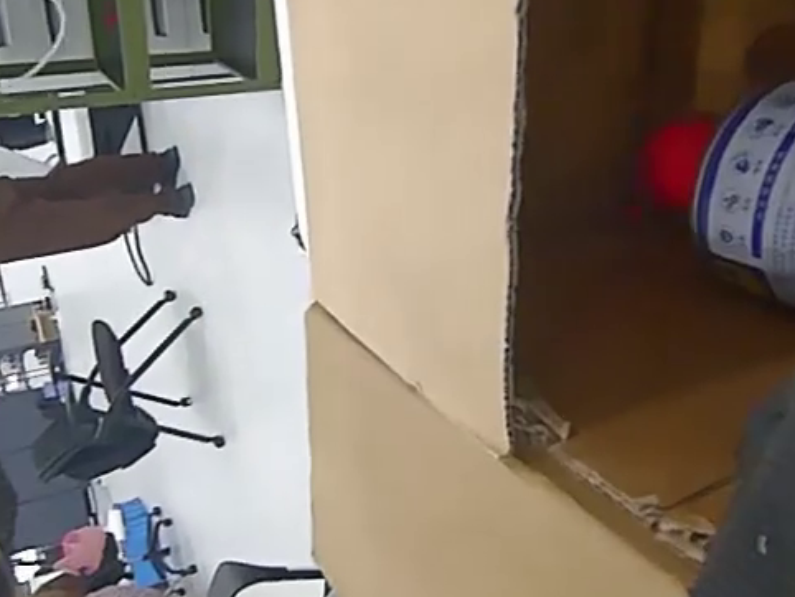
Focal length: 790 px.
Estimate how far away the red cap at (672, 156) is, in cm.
26.1
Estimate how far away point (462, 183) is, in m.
0.173
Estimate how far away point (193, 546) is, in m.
4.026
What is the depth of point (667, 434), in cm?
18.8
